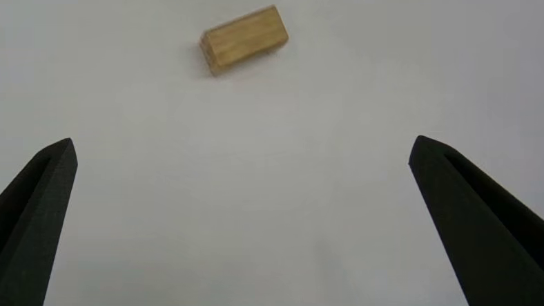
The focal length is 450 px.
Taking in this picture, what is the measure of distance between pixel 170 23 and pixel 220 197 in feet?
0.469

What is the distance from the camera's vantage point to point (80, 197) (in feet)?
1.043

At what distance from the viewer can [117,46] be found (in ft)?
1.101

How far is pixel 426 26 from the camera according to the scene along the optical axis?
412 mm

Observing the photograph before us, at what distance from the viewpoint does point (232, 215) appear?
349 mm

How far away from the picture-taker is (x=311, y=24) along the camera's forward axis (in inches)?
15.03

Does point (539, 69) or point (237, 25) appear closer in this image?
point (237, 25)

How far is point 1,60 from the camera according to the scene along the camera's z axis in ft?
1.018

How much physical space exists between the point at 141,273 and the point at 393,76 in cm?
26.6

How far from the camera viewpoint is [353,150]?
0.383 metres

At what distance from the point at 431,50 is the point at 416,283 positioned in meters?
0.202

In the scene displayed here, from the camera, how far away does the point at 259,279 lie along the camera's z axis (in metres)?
0.351

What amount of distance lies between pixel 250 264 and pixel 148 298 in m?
0.084

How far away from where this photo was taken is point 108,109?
329mm

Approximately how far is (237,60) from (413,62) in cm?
16.5

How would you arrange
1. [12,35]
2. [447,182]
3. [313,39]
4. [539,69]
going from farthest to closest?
[539,69] → [313,39] → [12,35] → [447,182]

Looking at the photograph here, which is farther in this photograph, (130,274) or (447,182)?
(130,274)

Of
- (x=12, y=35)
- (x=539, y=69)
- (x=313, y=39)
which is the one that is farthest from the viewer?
(x=539, y=69)

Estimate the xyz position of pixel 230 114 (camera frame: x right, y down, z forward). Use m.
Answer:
(-0.034, -0.031, 0.356)

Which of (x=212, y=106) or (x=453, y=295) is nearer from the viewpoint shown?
(x=212, y=106)

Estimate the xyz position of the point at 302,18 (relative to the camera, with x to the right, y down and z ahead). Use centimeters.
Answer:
(2.4, -11.2, 38.0)

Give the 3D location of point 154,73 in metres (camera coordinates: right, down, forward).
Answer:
(-0.092, -0.062, 0.342)

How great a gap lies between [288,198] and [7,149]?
218 millimetres
